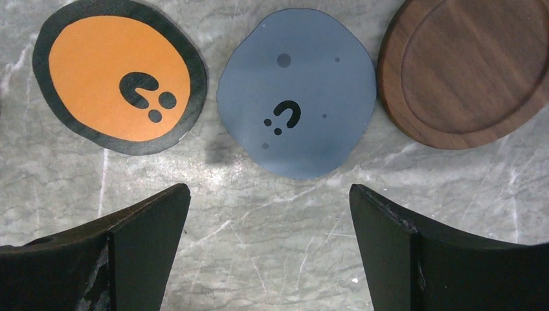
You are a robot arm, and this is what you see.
Is the black-rimmed orange coaster at (120,74) right of the gripper or left of it?
left
The dark wooden coaster at (466,69) — left of the gripper or not? Write 1 for yes and 0 for no.
0
Verify: TCP axis passes within 0.04 m of the blue-grey coaster at (296,110). Write 1 for yes and 0 for no.
1
How far forward along the gripper's axis does the black-rimmed orange coaster at (120,74) sit relative to the gripper's fingertips? (Unit: m) Digits only.
0.045
What's the approach-axis offset to the blue-grey coaster at (296,110) from the fingertips? (Unit: m) Digits only.
0.034
How much distance separates the camera from the dark wooden coaster at (466,69)? (Unit: m) Digits only.
0.138
